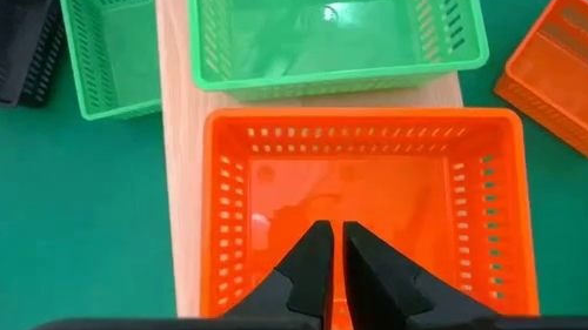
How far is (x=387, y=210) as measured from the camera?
0.752 ft

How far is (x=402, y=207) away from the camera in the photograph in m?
0.230

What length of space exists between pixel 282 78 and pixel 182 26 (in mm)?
105

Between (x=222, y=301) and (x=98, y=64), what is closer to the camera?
(x=222, y=301)

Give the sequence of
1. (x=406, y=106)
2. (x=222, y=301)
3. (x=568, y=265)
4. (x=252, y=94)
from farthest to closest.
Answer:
(x=568, y=265) > (x=406, y=106) > (x=252, y=94) > (x=222, y=301)

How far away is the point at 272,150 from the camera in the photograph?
0.721 feet

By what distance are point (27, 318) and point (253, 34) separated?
0.342 metres

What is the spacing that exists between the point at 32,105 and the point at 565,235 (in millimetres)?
547

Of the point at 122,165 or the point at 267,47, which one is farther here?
the point at 122,165

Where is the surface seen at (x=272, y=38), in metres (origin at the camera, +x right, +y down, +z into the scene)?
(-0.014, -0.084, 0.254)

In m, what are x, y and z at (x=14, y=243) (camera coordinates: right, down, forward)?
(-0.273, 0.077, 0.373)

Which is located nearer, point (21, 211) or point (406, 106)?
point (406, 106)

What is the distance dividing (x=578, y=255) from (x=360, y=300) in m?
0.403

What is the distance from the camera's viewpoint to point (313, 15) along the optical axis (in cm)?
25.7

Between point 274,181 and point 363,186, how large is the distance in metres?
0.054

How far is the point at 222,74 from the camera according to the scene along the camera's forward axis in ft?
0.739

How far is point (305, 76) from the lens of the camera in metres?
0.191

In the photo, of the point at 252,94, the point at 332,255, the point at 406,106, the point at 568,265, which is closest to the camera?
the point at 332,255

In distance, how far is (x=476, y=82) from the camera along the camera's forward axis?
1.322 feet

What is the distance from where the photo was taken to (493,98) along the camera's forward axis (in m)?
0.400

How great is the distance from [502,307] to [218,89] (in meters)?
0.176

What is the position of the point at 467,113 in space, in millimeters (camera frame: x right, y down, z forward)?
(85, -25, 183)

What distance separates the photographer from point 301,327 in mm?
34
